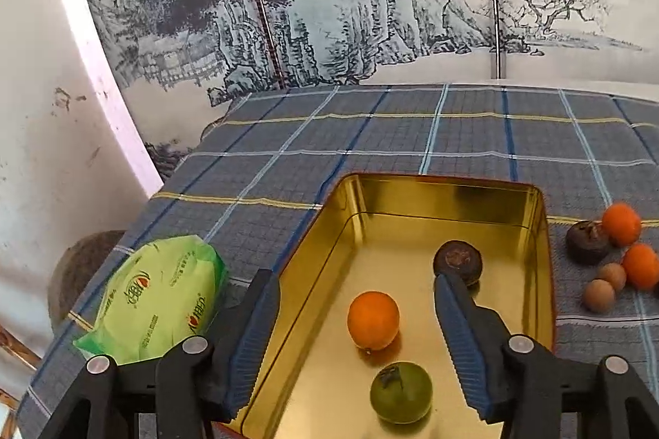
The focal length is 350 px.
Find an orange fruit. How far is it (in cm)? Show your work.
Location: (373, 318)
Edges: (346, 323), (400, 323)
Size in the image = 400 − 346 = 54 px
Physical size ≈ 3.5 cm
Depth = focal length × physical size / size in the image = 350 × 3.5 / 54 = 22.7 cm
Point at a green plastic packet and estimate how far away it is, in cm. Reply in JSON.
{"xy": [161, 296], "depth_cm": 22.8}
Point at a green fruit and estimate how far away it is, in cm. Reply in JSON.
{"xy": [401, 391], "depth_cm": 16.2}
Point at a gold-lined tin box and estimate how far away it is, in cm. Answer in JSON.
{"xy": [543, 256], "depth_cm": 21.8}
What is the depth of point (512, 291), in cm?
24.1
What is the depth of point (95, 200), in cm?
79.9
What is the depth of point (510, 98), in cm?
51.5
